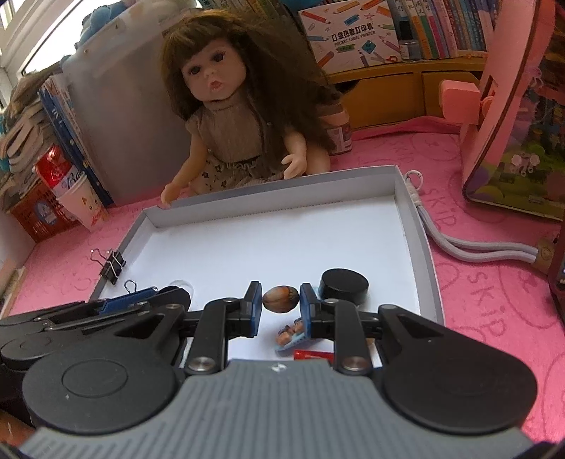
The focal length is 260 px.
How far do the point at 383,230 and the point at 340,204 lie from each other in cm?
5.3

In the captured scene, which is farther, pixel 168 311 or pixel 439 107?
pixel 439 107

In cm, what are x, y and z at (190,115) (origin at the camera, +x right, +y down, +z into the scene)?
(-11.0, -13.6, 29.6)

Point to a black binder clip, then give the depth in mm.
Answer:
[112, 266], 247 mm

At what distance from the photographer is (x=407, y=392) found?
0.043 metres

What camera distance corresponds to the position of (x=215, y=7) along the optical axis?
274 millimetres

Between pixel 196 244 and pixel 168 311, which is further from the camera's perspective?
pixel 196 244

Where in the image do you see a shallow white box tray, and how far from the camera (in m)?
[282, 235], 0.246 m

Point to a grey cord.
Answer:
(469, 247)

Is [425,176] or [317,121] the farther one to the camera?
[317,121]

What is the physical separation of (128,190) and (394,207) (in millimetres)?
439

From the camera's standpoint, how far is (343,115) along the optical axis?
28.9cm

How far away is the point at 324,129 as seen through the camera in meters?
0.278

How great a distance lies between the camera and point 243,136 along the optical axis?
0.285 meters

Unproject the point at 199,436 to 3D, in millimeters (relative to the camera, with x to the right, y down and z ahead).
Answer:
(-14, 37, 34)

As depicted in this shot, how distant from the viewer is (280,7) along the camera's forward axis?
0.272 meters

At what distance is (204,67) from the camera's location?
22.4 cm

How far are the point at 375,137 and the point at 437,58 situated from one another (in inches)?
6.33

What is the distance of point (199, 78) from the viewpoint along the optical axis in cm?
23.1

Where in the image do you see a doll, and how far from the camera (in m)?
(233, 116), 0.270 m

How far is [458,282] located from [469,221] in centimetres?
6.5
